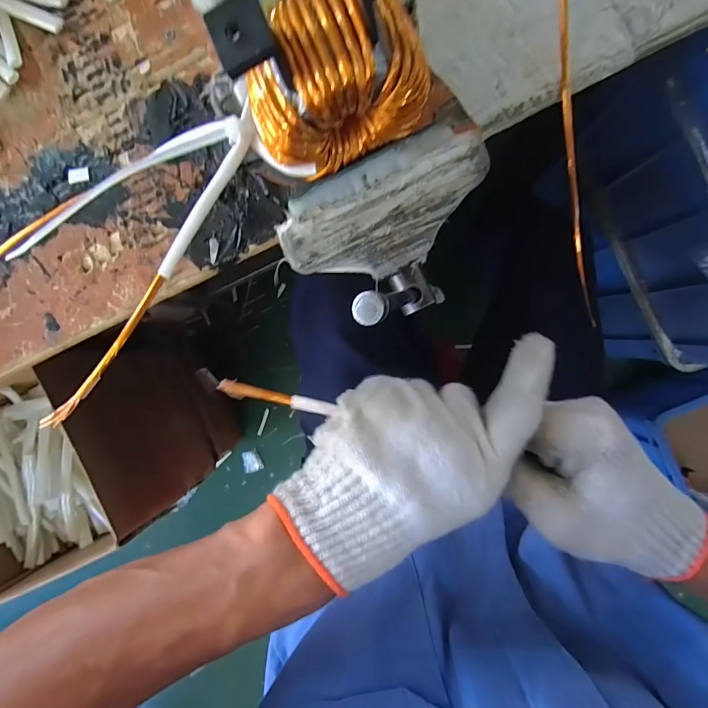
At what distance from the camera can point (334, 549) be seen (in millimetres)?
187

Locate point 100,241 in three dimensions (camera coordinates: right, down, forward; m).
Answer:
(-0.213, -0.094, 0.324)

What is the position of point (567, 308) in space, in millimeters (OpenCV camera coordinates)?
(303, -64, 548)

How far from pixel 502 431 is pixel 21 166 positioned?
0.423 meters

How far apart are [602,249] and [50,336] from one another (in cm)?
102.5

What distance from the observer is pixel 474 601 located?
0.287 meters

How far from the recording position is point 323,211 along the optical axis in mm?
184

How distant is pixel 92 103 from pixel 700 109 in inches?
29.15

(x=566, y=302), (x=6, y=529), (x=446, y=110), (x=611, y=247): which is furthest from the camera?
(x=611, y=247)

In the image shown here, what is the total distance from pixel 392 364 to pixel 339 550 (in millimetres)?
268

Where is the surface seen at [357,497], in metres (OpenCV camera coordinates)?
(0.002, 0.071, 0.190)

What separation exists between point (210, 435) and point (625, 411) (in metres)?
1.010

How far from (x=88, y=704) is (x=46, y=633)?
0.039 metres

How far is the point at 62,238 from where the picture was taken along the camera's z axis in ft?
1.072

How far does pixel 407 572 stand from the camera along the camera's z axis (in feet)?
0.959

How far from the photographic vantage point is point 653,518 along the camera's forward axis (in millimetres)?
203

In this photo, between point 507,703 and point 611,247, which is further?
point 611,247

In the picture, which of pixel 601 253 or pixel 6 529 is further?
pixel 601 253

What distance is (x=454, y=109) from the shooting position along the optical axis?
30.0 cm

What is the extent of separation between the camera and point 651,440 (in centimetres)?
87.2

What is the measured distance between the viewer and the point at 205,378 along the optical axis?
1027 millimetres

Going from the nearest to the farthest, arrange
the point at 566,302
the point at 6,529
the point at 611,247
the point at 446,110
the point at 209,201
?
1. the point at 209,201
2. the point at 446,110
3. the point at 566,302
4. the point at 6,529
5. the point at 611,247

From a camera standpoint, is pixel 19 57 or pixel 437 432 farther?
pixel 19 57
